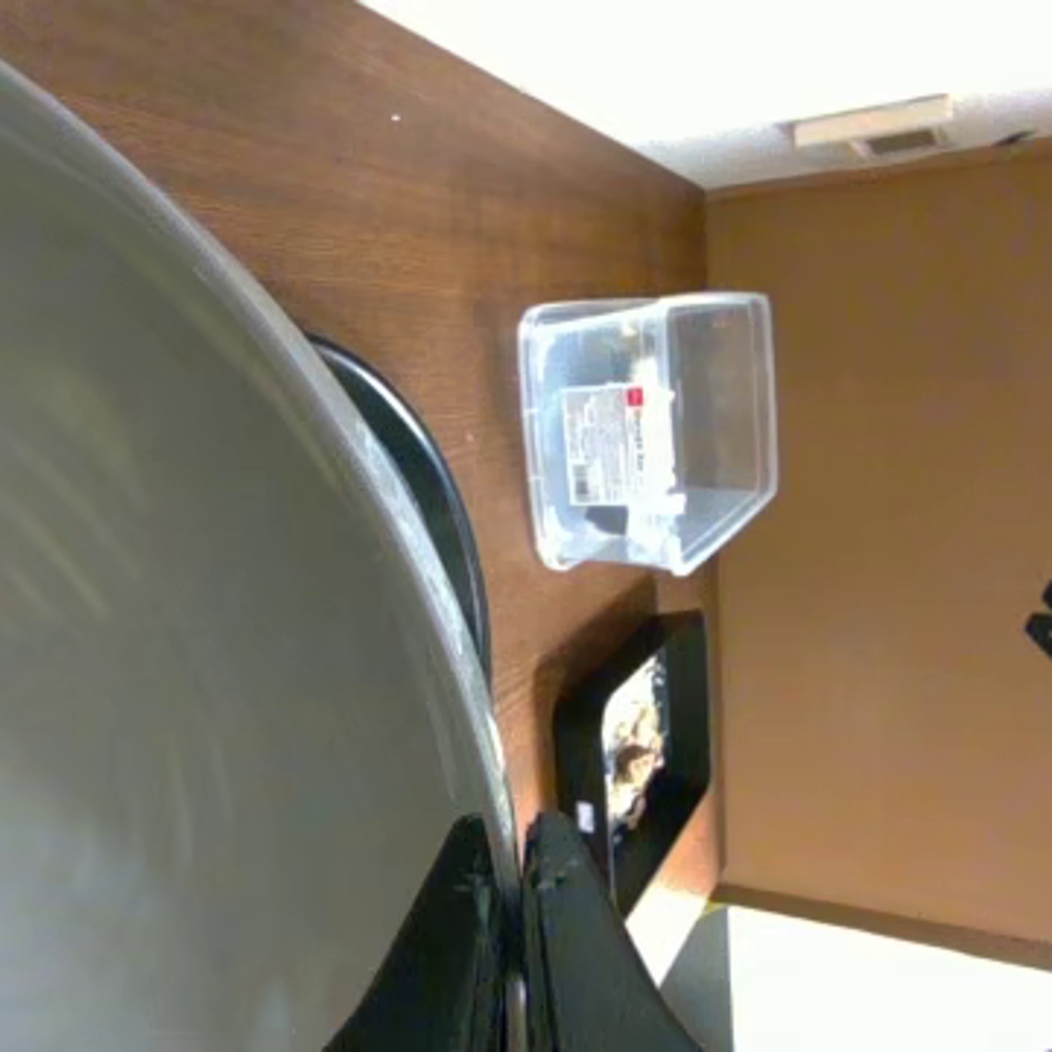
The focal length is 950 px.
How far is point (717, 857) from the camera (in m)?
1.108
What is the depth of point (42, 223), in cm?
9.5
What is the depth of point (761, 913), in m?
1.141
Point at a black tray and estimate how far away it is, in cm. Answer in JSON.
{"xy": [685, 711], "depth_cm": 92.5}
